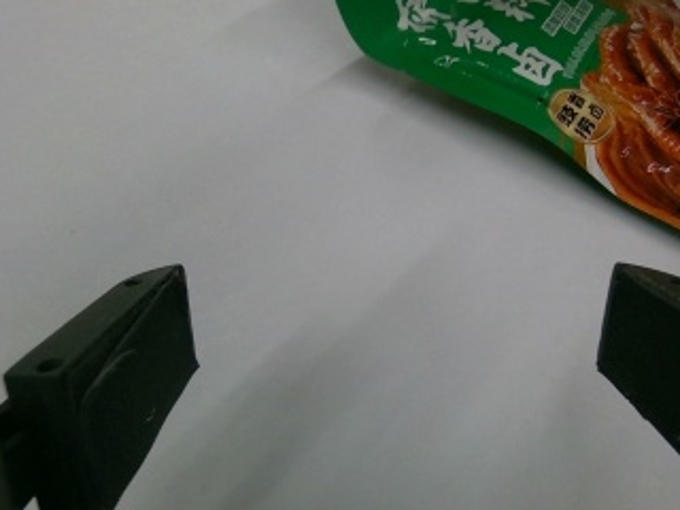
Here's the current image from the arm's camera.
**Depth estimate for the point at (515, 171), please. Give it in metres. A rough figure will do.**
Close to 0.18 metres.

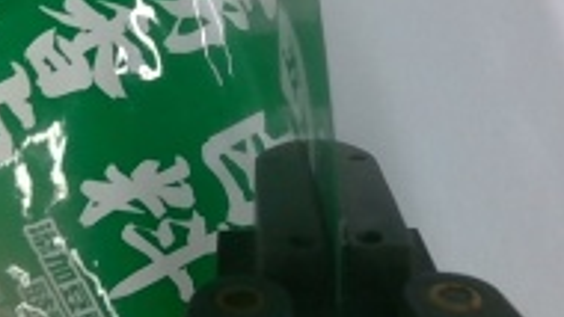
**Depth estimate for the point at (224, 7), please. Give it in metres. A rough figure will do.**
Close to 0.12 metres.

